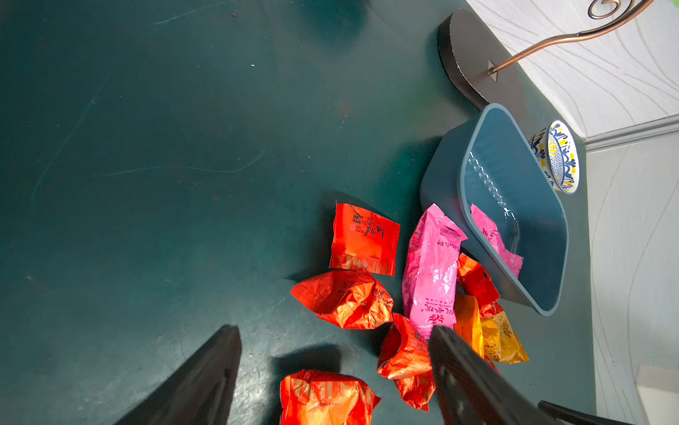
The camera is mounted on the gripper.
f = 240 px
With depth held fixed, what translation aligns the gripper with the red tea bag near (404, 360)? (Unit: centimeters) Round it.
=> right by 6 and down by 11
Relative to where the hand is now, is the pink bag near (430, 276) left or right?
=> right
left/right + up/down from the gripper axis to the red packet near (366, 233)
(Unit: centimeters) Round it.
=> right by 3 and down by 3
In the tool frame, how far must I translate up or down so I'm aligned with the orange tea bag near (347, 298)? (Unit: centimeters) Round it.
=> down by 5
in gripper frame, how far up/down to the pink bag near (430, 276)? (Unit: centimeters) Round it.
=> down by 7
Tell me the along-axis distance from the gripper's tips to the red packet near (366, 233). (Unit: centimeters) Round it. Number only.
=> 13
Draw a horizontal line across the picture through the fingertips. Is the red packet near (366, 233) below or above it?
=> above
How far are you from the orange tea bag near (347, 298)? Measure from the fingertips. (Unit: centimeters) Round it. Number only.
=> 9
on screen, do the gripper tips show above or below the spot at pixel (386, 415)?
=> above
